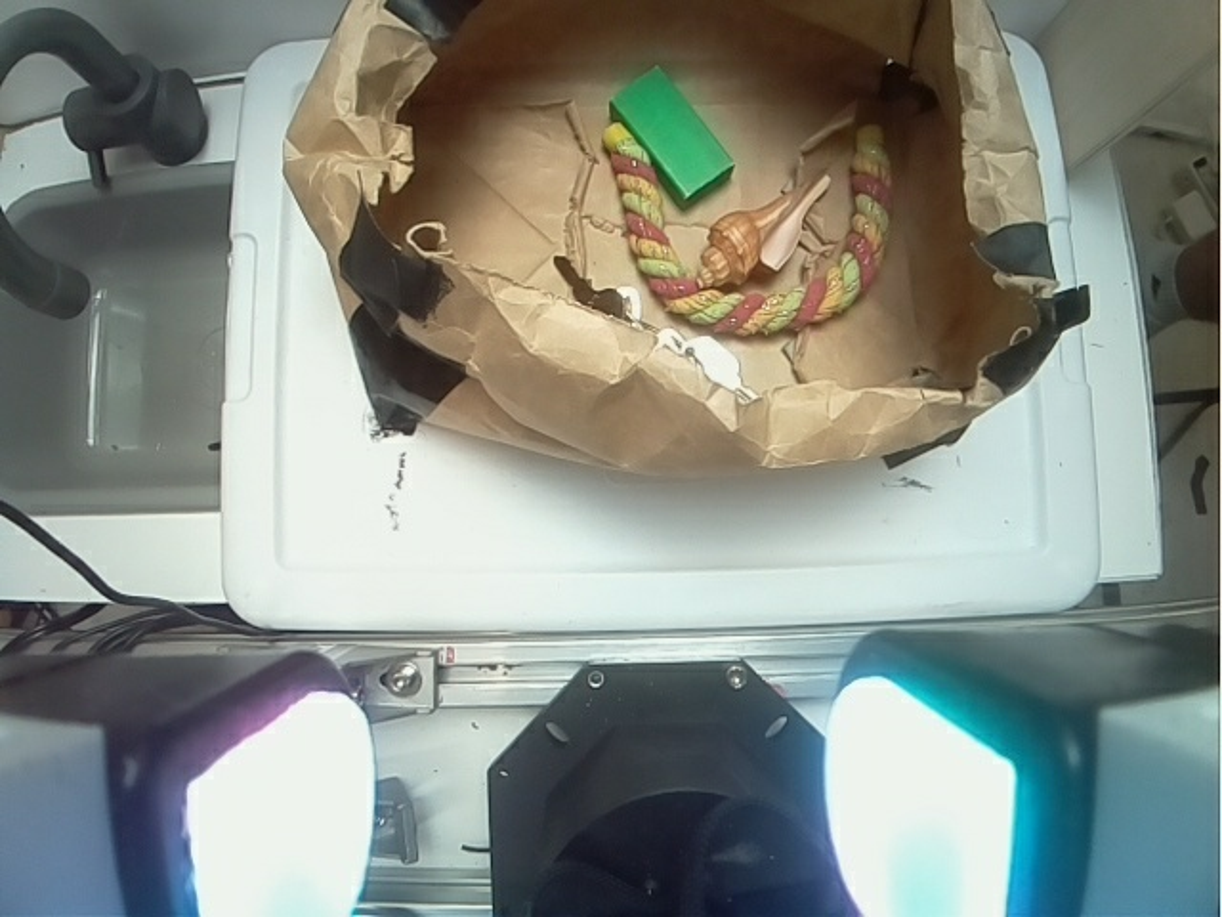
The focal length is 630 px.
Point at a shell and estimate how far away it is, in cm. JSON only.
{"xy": [757, 237], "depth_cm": 28.4}
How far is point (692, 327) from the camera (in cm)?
29.3
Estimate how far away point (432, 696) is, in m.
0.282
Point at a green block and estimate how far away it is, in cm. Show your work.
Position in the image: (671, 130)
Opposite edges: (630, 82), (711, 191)
Apparent size = sqrt((711 - 630)^2 + (191 - 82)^2) = 136 px
Real size ≈ 6.6 cm
Depth = focal length * real size / apparent size = 630 * 6.6 / 136 = 30.6 cm
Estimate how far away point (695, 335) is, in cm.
29.3
